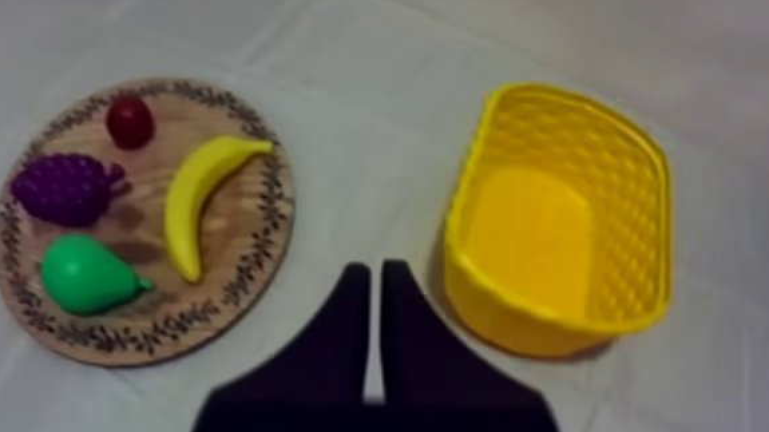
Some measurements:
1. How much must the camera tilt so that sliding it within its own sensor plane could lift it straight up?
59°
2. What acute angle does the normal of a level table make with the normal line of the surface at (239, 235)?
11°
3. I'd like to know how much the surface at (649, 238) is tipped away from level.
79°
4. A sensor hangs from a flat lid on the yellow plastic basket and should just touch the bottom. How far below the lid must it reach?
4 in
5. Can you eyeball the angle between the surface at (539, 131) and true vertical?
8°
